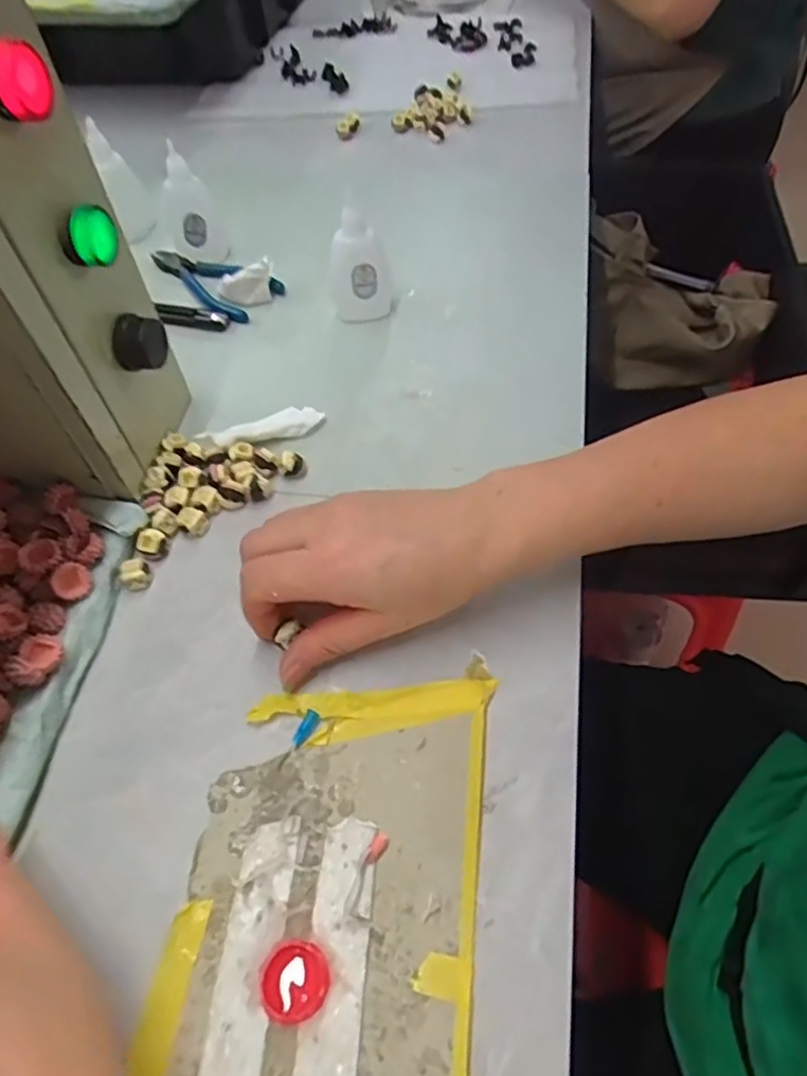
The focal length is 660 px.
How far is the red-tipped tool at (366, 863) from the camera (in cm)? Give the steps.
Edge pixels: (382, 833), (353, 917)
Real size across the line of sight ≈ 3.8 cm
Size in pixels = √((382 - 353)² + (917 - 833)²) = 89 px
Distance = focal length · real size / size in pixels = 660 · 3.8 / 89 = 28.2 cm
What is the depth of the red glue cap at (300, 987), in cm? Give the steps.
Edge pixels: (295, 938), (295, 1026)
Real size across the line of sight ≈ 3.4 cm
Size in pixels = 1026 - 938 = 88 px
Distance = focal length · real size / size in pixels = 660 · 3.4 / 88 = 25.5 cm
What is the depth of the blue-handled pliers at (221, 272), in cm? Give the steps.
Edge pixels: (151, 253), (283, 296)
Real size across the line of sight ≈ 11.4 cm
Size in pixels = √((283 - 151)² + (296 - 253)²) = 139 px
Distance = focal length · real size / size in pixels = 660 · 11.4 / 139 = 54.1 cm
